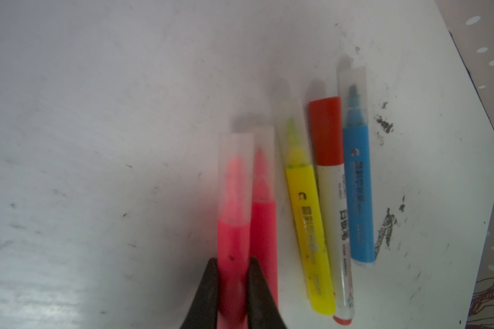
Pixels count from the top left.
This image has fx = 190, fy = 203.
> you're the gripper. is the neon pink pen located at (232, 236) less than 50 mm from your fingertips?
yep
